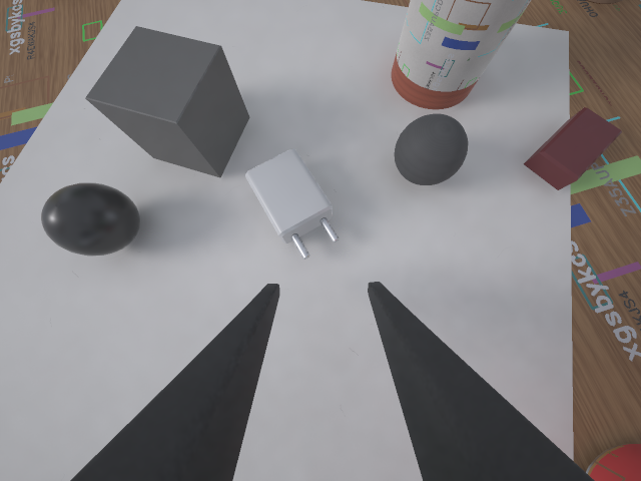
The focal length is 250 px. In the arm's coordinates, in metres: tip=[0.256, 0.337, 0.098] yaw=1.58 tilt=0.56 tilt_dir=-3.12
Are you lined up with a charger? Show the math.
Charger: pixel (291, 198)
Where the gripper would land: (324, 292)
Offset right in the image ≈ -0.017 m
Offset up in the image ≈ 0.050 m
Image right, in the arm's axes = (cos(yaw), sin(yaw)) = (cos(1.58), sin(1.58)) = (-0.009, 1.000)
Image up, in the arm's axes = (-sin(yaw), cos(yaw)) = (-1.000, -0.009)
Move = offset right · image right + offset up · image up = -0.017 · (-0.009, 1.000) + 0.050 · (-1.000, -0.009) = (-0.050, -0.017) m
Target = tip + move = (0.256, 0.337) + (-0.050, -0.017) = (0.206, 0.320) m
Distance to move = √((-0.050)² + (-0.017)²) = 0.053 m
Lined up (within 0.02 m)? 0.053 ≥ 0.02, so no
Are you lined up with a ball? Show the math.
Ball: pixel (431, 149)
Where the gripper would land: (324, 292)
Offset right in the image ≈ 0.056 m
Offset up in the image ≈ 0.068 m
Image right, in the arm's axes = (cos(yaw), sin(yaw)) = (cos(1.58), sin(1.58)) = (-0.009, 1.000)
Image up, in the arm's axes = (-sin(yaw), cos(yaw)) = (-1.000, -0.009)
Move = offset right · image right + offset up · image up = 0.056 · (-0.009, 1.000) + 0.068 · (-1.000, -0.009) = (-0.069, 0.055) m
Target = tip + move = (0.256, 0.337) + (-0.069, 0.055) = (0.187, 0.392) m
Distance to move = √((-0.069)² + 0.055²) = 0.088 m
Lined up (within 0.02 m)? 0.088 ≥ 0.02, so no
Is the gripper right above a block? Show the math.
Block: pixel (573, 148)
Where the gripper would land: (324, 292)
Offset right in the image ≈ 0.150 m
Offset up in the image ≈ 0.081 m
Image right, in the arm's axes = (cos(yaw), sin(yaw)) = (cos(1.58), sin(1.58)) = (-0.009, 1.000)
Image up, in the arm's axes = (-sin(yaw), cos(yaw)) = (-1.000, -0.009)
Move = offset right · image right + offset up · image up = 0.150 · (-0.009, 1.000) + 0.081 · (-1.000, -0.009) = (-0.082, 0.149) m
Target = tip + move = (0.256, 0.337) + (-0.082, 0.149) = (0.174, 0.486) m
Distance to move = √((-0.082)² + 0.149²) = 0.170 m
Lined up (within 0.02 m)? 0.170 ≥ 0.02, so no
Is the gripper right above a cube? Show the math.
Cube: pixel (173, 99)
Where the gripper would land: (324, 292)
Offset right in the image ≈ -0.070 m
Offset up in the image ≈ 0.089 m
Image right, in the arm's axes = (cos(yaw), sin(yaw)) = (cos(1.58), sin(1.58)) = (-0.009, 1.000)
Image up, in the arm's axes = (-sin(yaw), cos(yaw)) = (-1.000, -0.009)
Move = offset right · image right + offset up · image up = -0.070 · (-0.009, 1.000) + 0.089 · (-1.000, -0.009) = (-0.088, -0.071) m
Target = tip + move = (0.256, 0.337) + (-0.088, -0.071) = (0.168, 0.266) m
Distance to move = √((-0.088)² + (-0.071)²) = 0.113 m
Lined up (within 0.02 m)? 0.113 ≥ 0.02, so no
